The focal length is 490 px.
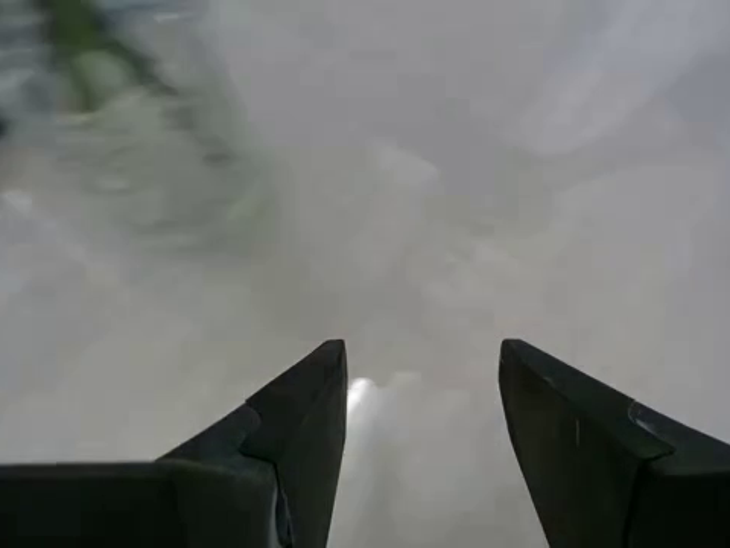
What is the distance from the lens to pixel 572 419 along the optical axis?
0.236ft

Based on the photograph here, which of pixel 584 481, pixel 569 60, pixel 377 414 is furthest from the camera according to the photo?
pixel 569 60

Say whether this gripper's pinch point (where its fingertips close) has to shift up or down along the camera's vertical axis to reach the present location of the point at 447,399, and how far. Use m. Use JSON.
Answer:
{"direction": "down", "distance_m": 0.024}

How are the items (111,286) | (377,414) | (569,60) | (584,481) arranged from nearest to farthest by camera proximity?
(584,481) → (377,414) → (111,286) → (569,60)

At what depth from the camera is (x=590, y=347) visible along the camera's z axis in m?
0.175

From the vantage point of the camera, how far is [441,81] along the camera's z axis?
0.740 feet

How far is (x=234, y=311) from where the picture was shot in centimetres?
19.2

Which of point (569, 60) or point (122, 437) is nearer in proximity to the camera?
point (122, 437)

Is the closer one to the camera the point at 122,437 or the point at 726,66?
the point at 122,437

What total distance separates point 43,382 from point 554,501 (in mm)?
187

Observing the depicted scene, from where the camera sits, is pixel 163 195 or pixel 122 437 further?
pixel 163 195

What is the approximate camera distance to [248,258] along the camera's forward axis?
0.656 ft

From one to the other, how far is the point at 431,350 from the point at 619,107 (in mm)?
138

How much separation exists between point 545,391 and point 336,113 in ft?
0.574

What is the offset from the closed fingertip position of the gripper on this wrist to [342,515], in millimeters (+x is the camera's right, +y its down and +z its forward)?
(-20, 59, 53)

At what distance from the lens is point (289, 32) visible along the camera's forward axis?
0.244 meters

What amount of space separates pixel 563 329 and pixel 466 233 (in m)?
0.052

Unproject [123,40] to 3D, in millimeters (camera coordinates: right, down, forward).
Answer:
(-121, -117, 250)

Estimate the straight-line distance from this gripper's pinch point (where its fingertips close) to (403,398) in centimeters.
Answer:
6.9

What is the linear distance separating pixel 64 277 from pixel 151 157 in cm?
6.3

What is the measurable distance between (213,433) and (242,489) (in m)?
0.019

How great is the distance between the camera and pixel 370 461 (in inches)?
6.57

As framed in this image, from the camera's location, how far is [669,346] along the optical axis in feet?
0.567

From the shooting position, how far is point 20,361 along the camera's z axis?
0.191 meters

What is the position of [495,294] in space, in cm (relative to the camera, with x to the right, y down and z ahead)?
(4.9, 0.8, 18.6)

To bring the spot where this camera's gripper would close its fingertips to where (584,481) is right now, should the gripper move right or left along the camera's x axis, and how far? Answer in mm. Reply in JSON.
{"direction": "right", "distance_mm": 19}

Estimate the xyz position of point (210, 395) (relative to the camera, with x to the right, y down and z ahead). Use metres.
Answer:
(-0.056, 0.044, 0.180)
